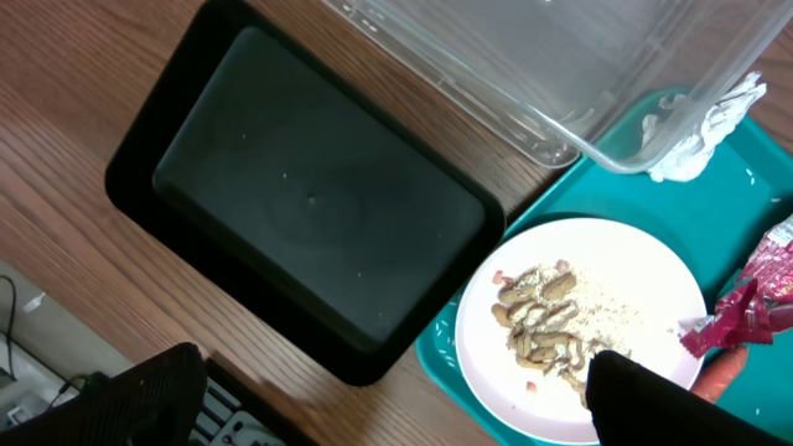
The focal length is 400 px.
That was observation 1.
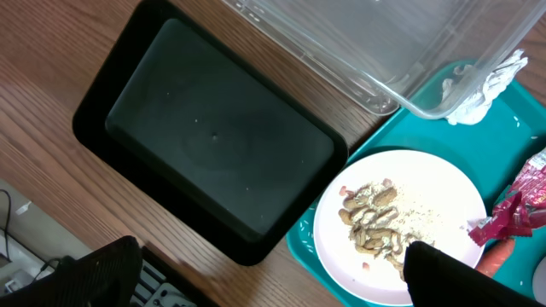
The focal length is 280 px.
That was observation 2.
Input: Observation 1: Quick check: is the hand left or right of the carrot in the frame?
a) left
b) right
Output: a)
